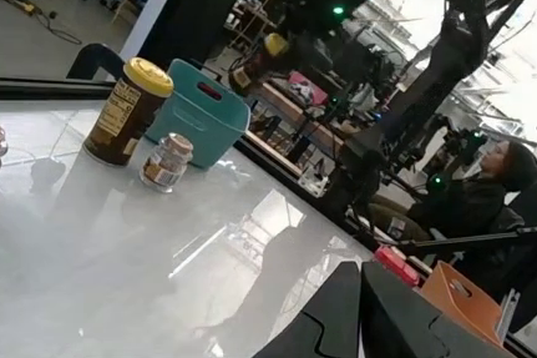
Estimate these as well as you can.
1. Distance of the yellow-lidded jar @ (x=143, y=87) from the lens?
Roughly 40.4 centimetres from the viewpoint.
